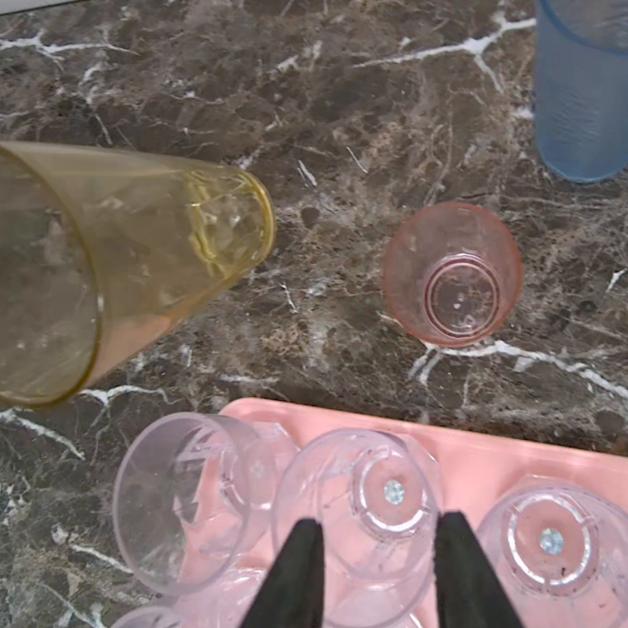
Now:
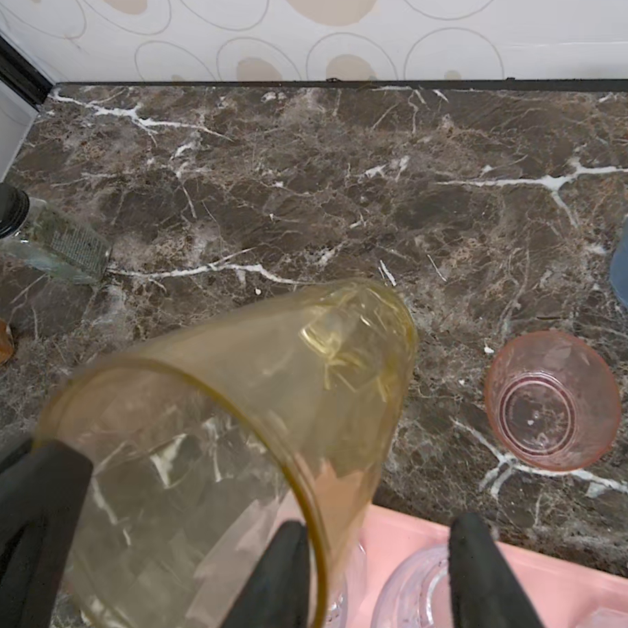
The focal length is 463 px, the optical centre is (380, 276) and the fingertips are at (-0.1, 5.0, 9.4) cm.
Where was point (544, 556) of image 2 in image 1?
[472, 433]
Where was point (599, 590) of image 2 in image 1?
[525, 459]
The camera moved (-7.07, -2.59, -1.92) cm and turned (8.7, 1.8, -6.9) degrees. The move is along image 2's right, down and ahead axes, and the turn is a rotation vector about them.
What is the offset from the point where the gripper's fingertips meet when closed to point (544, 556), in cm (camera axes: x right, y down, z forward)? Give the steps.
Match in image 1: (472, 433)
Lens distortion: small
Corrected for the turn = (472, 433) rotated by (-8.7, -1.8, 6.9) degrees = (438, 525)
Disparity in x = 438 - 544 = -106 px
Pixels from centre = 438 - 380 = 58 px
Depth = (focal length * move right - pixels from centre * move ahead) / disparity = (463 * (-7.07) - 58 * (-1.92)) / (-106) = (-3273.41 - (-111.36)) / (-106) = -3162.05 / (-106) = 29.8 cm
Right of the camera ≈ 10.6 cm
Down from the camera ≈ 16.9 cm
From the fingertips = (right, down, depth) - fingertips = (10.6, 16.9, 29.8) - (-0.1, 5.0, 9.4) = (10.7, 11.9, 20.4) cm
Between the fingers? no
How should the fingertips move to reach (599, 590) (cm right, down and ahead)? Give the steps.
Match in image 1: (525, 459)
Lens distortion: small
Corrected for the turn = (525, 459) rotated by (-8.7, -1.8, 6.9) degrees = (491, 561)
Disparity in x = 491 - 599 = -108 px
Pixels from centre = 491 - 380 = 111 px
Depth = (focal length * move right - pixels from centre * move ahead) / disparity = (463 * (-7.07) - 111 * (-1.92)) / (-108) = (-3273.41 - (-213.12)) / (-108) = -3060.29 / (-108) = 28.3 cm
Right of the camera ≈ 13.4 cm
Down from the camera ≈ 18.0 cm
From the fingertips = (right, down, depth) - fingertips = (13.4, 18.0, 28.3) - (-0.1, 5.0, 9.4) = (13.5, 13.0, 18.9) cm
Between the fingers? no
